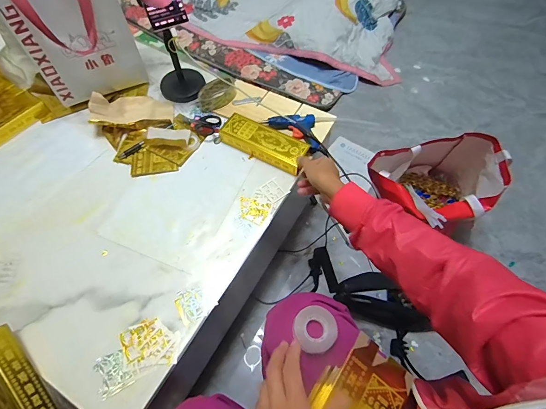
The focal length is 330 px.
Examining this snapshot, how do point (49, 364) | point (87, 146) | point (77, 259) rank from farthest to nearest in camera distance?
point (87, 146) → point (77, 259) → point (49, 364)

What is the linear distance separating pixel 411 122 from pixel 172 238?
97.1 centimetres

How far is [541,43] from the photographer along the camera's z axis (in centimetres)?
126.6

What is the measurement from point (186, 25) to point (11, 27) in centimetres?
91.1

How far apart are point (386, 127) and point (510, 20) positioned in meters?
0.90

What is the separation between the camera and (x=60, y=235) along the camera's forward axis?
0.65m

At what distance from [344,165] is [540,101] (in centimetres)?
75.3

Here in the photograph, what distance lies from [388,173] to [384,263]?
404 mm

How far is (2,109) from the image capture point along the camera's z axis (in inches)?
30.41

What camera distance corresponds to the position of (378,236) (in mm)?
452

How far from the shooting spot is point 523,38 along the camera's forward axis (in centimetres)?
131.5

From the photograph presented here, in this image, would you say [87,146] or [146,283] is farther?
[87,146]

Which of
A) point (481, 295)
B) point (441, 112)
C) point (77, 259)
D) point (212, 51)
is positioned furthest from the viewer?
point (212, 51)

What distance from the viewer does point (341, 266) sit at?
93.7 centimetres

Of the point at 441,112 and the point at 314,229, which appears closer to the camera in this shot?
the point at 314,229

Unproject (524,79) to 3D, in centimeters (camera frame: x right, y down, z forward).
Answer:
(94.6, -47.0, 116.9)

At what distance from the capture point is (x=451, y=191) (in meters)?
0.94

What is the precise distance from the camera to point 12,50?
2.113ft

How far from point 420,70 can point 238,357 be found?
1263mm

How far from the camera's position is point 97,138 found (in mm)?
745

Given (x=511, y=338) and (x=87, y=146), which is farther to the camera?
(x=87, y=146)

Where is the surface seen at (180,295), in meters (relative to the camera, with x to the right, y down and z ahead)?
(-0.159, 0.158, 0.585)

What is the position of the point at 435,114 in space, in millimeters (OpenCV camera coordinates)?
(617, -341, 1196)
